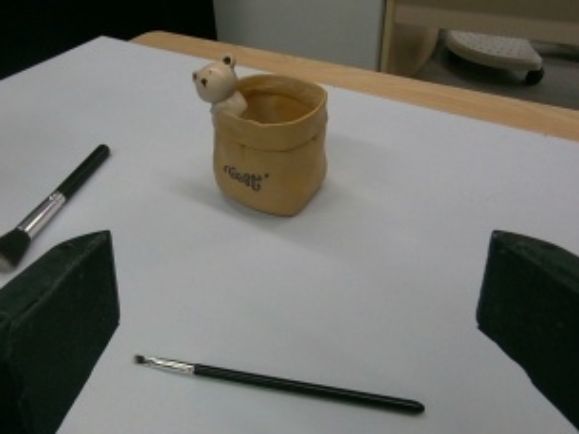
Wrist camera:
| further back: the tan pouch or the silver ferrule located at (40, 216) | the silver ferrule |
| the tan pouch physical width | 7.2cm |
| 3D dist the silver ferrule located at (40, 216) to the tan pouch located at (271, 166) | 18.4cm |
